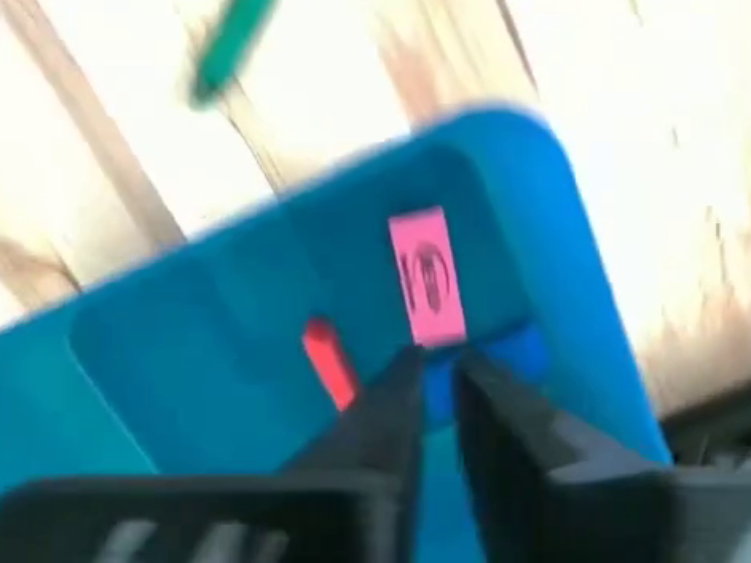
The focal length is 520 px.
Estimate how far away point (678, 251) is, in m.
0.186
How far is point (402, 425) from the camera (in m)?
0.070
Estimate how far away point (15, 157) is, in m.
0.176
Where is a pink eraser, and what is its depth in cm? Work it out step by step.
Position in the image: (421, 244)
Edge pixels: (414, 213), (442, 343)
Size in pixels = √((442 - 414)² + (343 - 213)²) = 133 px
Real size ≈ 4.9 cm
Distance = focal length × real size / size in pixels = 520 × 4.9 / 133 = 19.2 cm
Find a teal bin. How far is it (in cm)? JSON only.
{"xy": [152, 380], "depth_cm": 20.1}
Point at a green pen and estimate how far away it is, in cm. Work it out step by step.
Position in the image: (233, 35)
Edge pixels: (211, 31), (246, 52)
Size in pixels = √((246 - 211)² + (52 - 31)²) = 41 px
Real size ≈ 1.3 cm
Distance = focal length × real size / size in pixels = 520 × 1.3 / 41 = 16.5 cm
